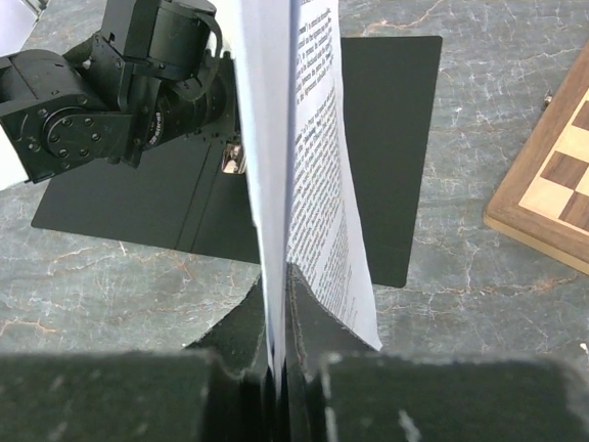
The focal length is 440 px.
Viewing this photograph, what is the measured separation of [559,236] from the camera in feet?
1.234

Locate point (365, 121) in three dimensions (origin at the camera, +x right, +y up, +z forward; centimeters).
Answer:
(8.0, 11.3, 50.1)

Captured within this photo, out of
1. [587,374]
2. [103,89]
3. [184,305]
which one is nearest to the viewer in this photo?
[103,89]

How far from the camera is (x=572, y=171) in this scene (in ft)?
1.291

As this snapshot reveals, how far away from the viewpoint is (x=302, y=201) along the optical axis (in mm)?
131

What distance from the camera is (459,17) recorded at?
20.56 inches

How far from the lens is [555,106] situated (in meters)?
0.423

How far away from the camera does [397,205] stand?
1.483ft

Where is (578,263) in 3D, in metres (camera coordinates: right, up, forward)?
(0.238, -0.036, 0.373)

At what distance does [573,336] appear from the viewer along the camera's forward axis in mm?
366

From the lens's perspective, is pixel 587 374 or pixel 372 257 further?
pixel 372 257

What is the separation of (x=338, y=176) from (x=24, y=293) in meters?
0.522

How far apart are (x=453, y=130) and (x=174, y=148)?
0.335 meters

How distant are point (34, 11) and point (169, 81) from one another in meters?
0.700

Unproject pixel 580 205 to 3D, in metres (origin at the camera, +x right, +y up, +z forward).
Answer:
(0.245, 0.014, 0.381)

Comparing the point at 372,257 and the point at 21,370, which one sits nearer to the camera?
the point at 21,370

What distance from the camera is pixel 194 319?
46.3 centimetres

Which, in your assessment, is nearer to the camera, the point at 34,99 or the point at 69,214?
the point at 34,99

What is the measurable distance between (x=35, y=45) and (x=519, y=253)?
80.3 cm

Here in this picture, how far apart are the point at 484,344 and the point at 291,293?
32.7 cm

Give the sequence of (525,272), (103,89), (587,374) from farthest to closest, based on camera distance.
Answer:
1. (525,272)
2. (587,374)
3. (103,89)

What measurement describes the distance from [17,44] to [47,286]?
0.544m

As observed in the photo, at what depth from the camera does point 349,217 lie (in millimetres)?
189
